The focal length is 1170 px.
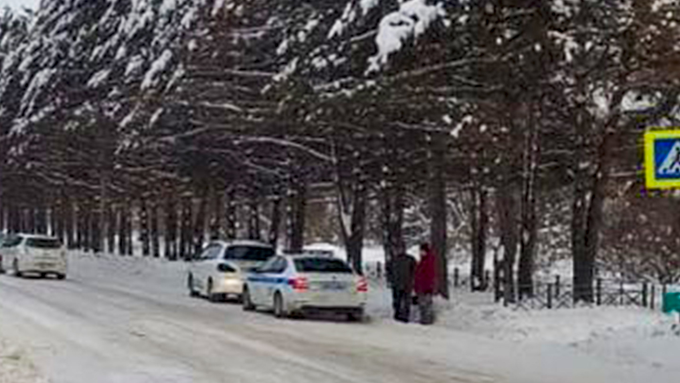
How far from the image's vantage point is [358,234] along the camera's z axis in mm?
40036

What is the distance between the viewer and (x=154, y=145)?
44605 mm

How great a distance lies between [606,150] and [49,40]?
33304 mm

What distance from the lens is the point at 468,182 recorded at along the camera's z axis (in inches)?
1481

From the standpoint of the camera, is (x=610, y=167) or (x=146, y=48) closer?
(x=610, y=167)

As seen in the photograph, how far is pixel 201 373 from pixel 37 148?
47.9 meters

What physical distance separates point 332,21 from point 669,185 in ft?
37.0

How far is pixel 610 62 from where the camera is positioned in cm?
2675

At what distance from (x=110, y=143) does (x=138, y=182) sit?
4.90 meters

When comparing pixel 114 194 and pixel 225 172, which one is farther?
pixel 114 194

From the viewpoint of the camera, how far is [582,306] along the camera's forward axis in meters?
25.0

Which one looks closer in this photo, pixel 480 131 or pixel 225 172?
pixel 480 131

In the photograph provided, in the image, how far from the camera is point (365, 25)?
2394 cm

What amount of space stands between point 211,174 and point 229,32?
30.6 feet

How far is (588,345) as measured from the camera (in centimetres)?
1986

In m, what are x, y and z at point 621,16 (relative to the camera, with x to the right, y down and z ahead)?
(5.82, -3.61, 24.50)

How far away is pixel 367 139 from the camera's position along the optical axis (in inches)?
1304

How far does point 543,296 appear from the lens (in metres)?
32.6

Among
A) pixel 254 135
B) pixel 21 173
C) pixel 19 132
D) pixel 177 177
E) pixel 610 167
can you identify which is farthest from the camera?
pixel 21 173

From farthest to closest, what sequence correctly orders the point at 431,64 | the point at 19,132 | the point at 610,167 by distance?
1. the point at 19,132
2. the point at 610,167
3. the point at 431,64

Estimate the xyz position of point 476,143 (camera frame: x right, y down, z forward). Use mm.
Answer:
(3364, -1186, 29153)

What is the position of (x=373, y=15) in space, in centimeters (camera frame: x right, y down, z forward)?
(67, -356, 2381)

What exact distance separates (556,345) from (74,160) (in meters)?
40.2
